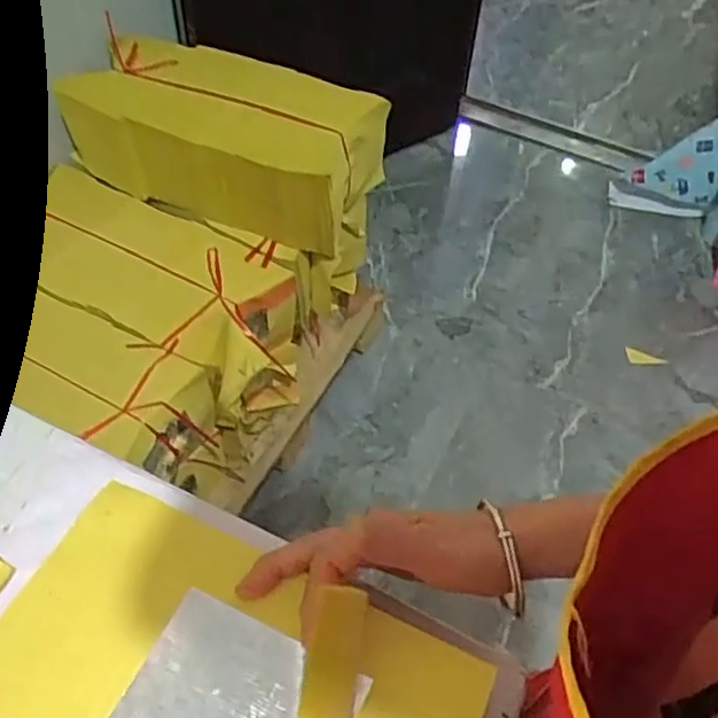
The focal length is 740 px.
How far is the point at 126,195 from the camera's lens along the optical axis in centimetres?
130.6

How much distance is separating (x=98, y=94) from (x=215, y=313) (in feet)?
1.306

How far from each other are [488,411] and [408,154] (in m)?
0.834

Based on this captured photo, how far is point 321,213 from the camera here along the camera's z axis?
1.172m

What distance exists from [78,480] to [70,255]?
0.848 meters

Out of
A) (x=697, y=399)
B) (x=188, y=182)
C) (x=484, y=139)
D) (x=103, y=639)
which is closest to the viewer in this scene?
(x=103, y=639)

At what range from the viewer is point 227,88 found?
1.173m

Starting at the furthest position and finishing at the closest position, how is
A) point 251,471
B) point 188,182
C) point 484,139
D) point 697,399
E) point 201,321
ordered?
point 484,139 → point 697,399 → point 251,471 → point 188,182 → point 201,321

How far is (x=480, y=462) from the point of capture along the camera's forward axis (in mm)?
1495

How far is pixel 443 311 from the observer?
1.759m

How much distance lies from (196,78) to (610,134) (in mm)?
1476

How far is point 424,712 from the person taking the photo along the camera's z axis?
349 mm

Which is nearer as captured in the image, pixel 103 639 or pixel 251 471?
pixel 103 639

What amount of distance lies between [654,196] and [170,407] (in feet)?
5.008

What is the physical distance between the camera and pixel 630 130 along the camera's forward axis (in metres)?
2.308

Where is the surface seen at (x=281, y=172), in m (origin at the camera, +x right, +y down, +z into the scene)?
(-0.116, -0.280, 1.114)

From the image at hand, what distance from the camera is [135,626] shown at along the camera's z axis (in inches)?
14.34

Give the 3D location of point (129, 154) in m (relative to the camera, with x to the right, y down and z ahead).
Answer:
(-0.378, -0.336, 1.218)

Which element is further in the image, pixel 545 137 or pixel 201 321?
pixel 545 137

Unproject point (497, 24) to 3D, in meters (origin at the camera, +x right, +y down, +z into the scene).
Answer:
(0.463, -1.120, 2.482)

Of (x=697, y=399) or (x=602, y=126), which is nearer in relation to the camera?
(x=697, y=399)

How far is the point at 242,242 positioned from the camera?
123.1cm

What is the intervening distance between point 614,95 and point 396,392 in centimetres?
138.9
